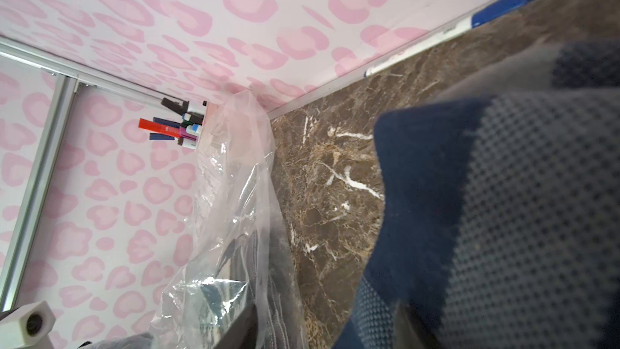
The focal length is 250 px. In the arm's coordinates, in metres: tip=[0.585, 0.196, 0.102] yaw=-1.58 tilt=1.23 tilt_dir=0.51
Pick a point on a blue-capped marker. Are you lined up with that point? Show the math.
Blue-capped marker: pixel (502, 6)
Spot straight below the gripper: (448, 320)
Offset right in the image: about 0.078 m
Offset up in the image: about 0.159 m
Image right, in the arm's axes = (cos(yaw), sin(yaw)) = (cos(-1.58), sin(-1.58)) = (-0.009, -1.000)
Image up, in the arm's axes = (-sin(yaw), cos(yaw)) = (1.000, -0.009)
Move = offset right * image right + offset up * image up = 0.078 * (-0.009, -1.000) + 0.159 * (1.000, -0.009) = (0.158, -0.079) m
Target = tip + move = (0.585, 0.196) + (0.158, -0.079) = (0.743, 0.117) m
Distance to move = sqrt(0.158^2 + (-0.079)^2) = 0.177 m
Lined up (within 0.02 m)? 0.177 >= 0.02, so no
